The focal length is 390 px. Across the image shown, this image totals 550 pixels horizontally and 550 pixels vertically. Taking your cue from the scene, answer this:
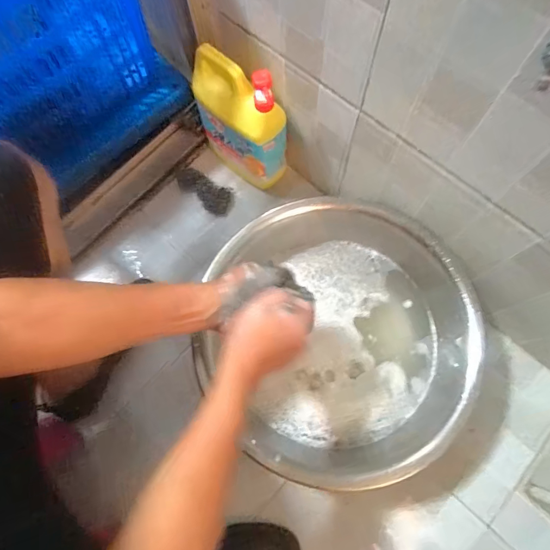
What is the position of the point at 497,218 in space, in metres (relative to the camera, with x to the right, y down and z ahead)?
(0.304, -0.078, 0.534)

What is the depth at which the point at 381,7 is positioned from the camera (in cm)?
43.9

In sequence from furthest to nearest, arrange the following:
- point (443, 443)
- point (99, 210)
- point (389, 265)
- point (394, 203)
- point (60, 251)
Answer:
point (99, 210), point (389, 265), point (394, 203), point (443, 443), point (60, 251)

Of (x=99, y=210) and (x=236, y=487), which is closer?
(x=236, y=487)

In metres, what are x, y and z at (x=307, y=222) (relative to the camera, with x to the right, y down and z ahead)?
(0.060, -0.097, 0.714)

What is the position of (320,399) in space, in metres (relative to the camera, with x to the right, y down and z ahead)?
(0.080, 0.219, 0.684)

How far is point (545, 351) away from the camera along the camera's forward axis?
2.304 feet

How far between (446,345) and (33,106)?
78.9 cm

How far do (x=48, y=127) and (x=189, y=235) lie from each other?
318 millimetres

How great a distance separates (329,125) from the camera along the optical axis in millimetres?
648

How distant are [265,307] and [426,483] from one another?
0.483m

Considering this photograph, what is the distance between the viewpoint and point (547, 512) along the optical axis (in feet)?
2.151

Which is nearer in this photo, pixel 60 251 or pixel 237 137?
pixel 60 251

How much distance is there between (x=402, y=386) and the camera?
68.7cm

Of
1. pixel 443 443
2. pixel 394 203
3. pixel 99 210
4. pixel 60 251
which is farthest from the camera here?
pixel 99 210

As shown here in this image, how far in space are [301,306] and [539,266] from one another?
348 millimetres

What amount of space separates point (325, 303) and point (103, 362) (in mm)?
441

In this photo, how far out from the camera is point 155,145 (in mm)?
837

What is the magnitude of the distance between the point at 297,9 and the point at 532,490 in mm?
853

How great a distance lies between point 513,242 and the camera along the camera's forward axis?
1.792 ft

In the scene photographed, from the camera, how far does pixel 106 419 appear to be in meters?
0.732

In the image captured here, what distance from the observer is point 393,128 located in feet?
1.790

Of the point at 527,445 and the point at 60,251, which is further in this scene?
the point at 527,445
